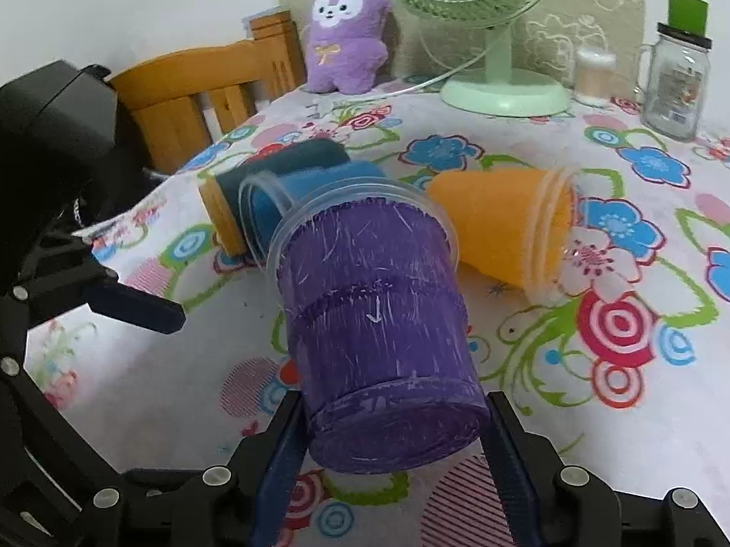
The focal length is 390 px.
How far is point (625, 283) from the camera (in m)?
0.212
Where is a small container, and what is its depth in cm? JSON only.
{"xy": [594, 75], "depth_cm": 39.9}
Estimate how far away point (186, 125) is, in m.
0.759
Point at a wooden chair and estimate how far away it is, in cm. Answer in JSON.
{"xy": [189, 95], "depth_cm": 69.2}
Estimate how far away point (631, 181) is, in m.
0.293
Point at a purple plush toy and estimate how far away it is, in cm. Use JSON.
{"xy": [345, 40], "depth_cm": 46.5}
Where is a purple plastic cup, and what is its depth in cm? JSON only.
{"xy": [376, 331], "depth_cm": 9.9}
